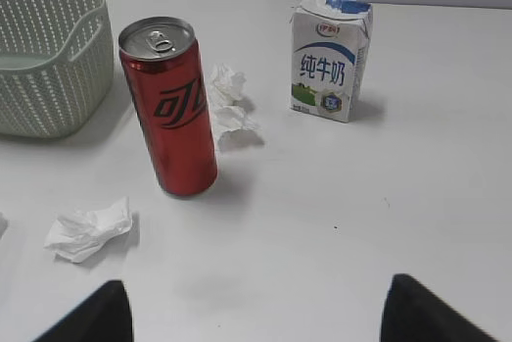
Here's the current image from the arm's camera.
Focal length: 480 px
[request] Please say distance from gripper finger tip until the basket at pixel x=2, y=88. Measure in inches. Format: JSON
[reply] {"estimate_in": 15.8}
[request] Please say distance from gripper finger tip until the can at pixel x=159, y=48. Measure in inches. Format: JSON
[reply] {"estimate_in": 10.3}
